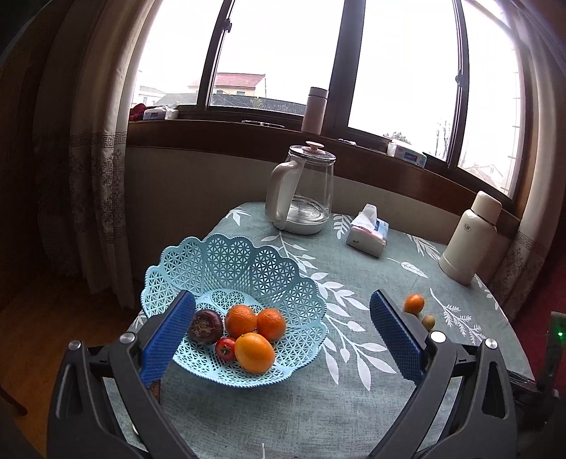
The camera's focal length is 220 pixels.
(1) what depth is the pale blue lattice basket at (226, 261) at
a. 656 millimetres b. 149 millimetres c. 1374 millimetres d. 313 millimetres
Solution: d. 313 millimetres
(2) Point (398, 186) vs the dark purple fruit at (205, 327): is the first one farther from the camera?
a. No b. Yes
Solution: b. Yes
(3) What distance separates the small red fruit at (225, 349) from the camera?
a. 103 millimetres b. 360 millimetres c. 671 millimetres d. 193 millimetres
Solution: d. 193 millimetres
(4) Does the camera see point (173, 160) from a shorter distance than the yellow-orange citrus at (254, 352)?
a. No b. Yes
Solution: a. No
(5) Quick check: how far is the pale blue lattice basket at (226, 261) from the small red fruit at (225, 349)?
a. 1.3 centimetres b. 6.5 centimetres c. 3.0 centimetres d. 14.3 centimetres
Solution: d. 14.3 centimetres
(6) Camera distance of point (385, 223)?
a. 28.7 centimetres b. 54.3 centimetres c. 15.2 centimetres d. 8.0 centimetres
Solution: b. 54.3 centimetres
